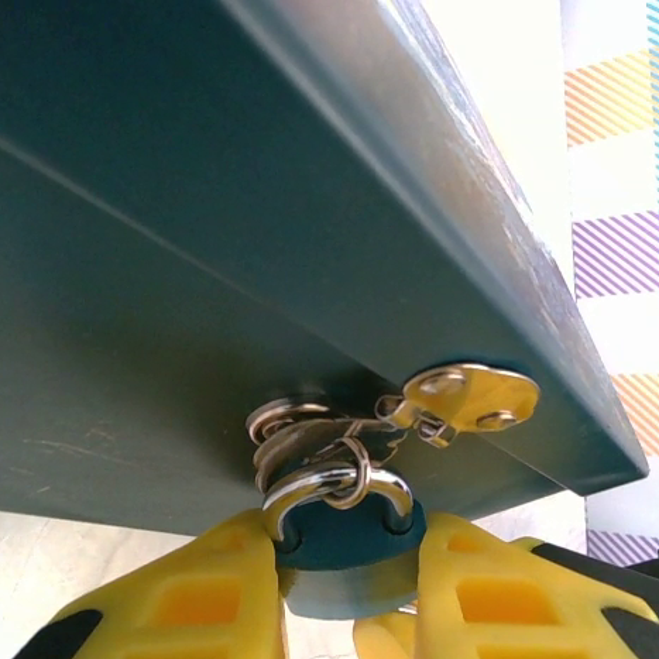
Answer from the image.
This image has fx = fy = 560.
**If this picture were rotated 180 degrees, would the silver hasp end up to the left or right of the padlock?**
Left

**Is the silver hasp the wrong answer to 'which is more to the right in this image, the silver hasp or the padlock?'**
No

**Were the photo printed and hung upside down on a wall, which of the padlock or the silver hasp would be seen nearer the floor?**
The silver hasp

